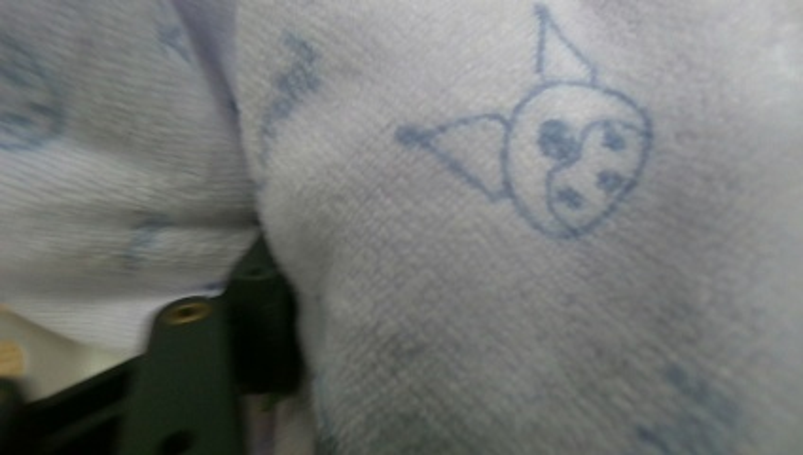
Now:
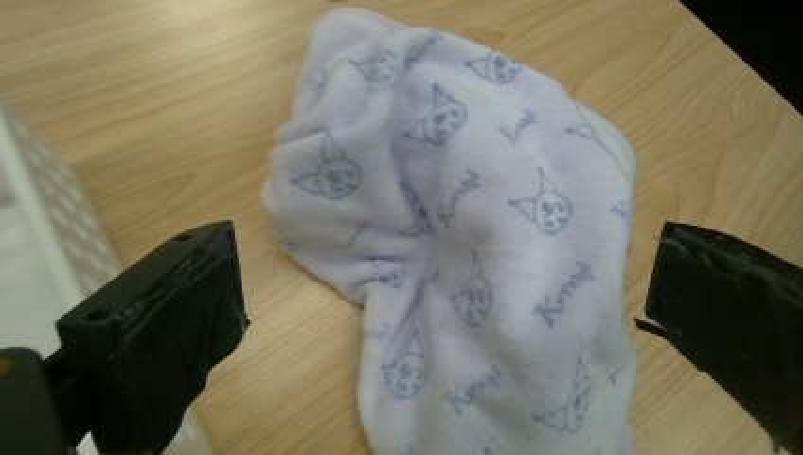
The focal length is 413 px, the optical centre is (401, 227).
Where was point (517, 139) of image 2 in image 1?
out of view
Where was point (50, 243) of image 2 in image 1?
out of view
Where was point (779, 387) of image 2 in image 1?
on the gripper
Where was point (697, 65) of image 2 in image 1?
out of view
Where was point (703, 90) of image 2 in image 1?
out of view
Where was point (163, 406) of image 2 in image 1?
on the gripper
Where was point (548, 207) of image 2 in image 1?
moved
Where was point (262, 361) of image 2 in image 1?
out of view
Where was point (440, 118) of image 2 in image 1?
out of view
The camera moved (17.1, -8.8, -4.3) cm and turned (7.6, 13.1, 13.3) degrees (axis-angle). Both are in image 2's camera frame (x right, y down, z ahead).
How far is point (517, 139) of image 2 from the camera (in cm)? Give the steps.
Same point in image 1: out of view, so can't triangulate
Depth by eye ≈ 17.8 cm
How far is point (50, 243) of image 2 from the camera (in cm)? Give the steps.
Same point in image 1: out of view, so can't triangulate
Depth by eye ≈ 12.0 cm
